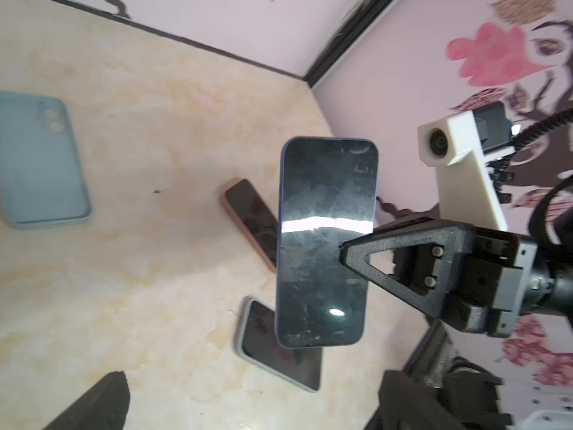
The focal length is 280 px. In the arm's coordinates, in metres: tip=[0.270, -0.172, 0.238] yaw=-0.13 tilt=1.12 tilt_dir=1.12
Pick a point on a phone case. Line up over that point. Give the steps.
Phone case: at (36, 158)
Going straight down, the gripper lands at: (112, 408)
Offset right in the picture: about -0.131 m
Offset up in the picture: about 0.212 m
Picture right, in the arm's axes = (cos(yaw), sin(yaw)) = (cos(-0.13), sin(-0.13)) = (0.992, -0.130)
Picture up, in the arm's axes = (-sin(yaw), cos(yaw)) = (0.130, 0.992)
Move = offset right * picture right + offset up * picture up = -0.131 * (0.992, -0.130) + 0.212 * (0.130, 0.992) = (-0.102, 0.227) m
Target = tip + move = (0.270, -0.172) + (-0.102, 0.227) = (0.168, 0.055) m
Length of the move = sqrt((-0.102)^2 + 0.227^2) = 0.249 m
Lined up to begin with (within 0.02 m)? 0.249 >= 0.02, so no
